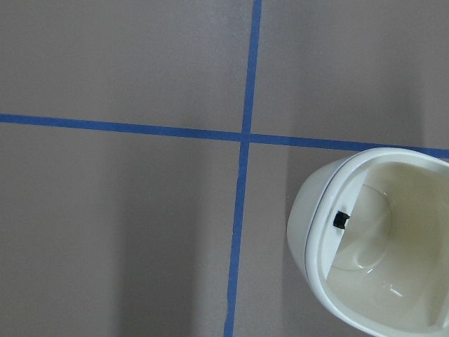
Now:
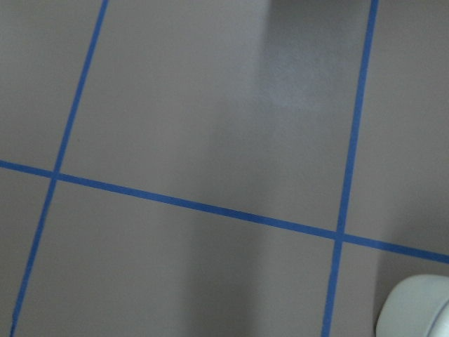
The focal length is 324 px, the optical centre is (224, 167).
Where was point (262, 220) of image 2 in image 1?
[159, 130]
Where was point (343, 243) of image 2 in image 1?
[250, 144]
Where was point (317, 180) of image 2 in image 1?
[216, 77]
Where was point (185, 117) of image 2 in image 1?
[57, 21]
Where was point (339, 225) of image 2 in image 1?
[245, 126]
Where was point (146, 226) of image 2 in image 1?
[27, 154]
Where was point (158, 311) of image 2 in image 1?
[54, 245]
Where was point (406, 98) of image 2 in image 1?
out of view
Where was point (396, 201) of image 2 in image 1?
[303, 91]
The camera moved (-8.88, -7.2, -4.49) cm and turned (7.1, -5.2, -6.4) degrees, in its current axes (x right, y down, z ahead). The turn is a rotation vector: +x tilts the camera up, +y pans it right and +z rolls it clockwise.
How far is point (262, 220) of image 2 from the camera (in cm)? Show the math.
Match in image 1: (159, 130)
Lens distortion: small
Without the rotation = (159, 130) rotated by (-7.1, 5.2, 6.4) degrees = (192, 165)
Shift in x = 192 − 262 = -70 px
Pixels from centre = 192 − 224 = -32 px
Depth = (focal length × move right − pixels from centre × move ahead) / shift = (324 × (-8.88) − (-32) × (-4.49)) / (-70) = (-2877.12 − 143.68) / (-70) = -3020.8 / (-70) = 43.2 cm
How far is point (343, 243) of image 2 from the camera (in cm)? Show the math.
Match in image 1: (250, 144)
Lens distortion: small
Without the rotation = (250, 144) rotated by (-7.1, 5.2, 6.4) degrees = (280, 189)
Shift in x = 280 − 343 = -63 px
Pixels from centre = 280 − 224 = 56 px
Depth = (focal length × move right − pixels from centre × move ahead) / shift = (324 × (-8.88) − 56 × (-4.49)) / (-63) = (-2877.12 − (-251.44)) / (-63) = -2625.68 / (-63) = 41.7 cm
